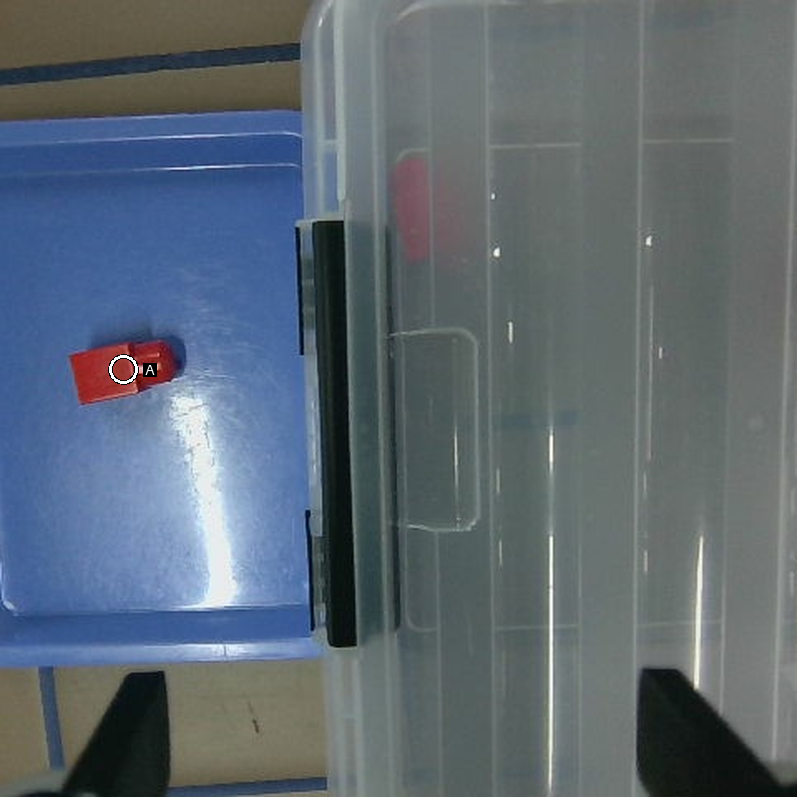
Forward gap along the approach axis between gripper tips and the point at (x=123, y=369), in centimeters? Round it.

30

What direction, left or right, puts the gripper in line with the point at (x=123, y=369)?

left

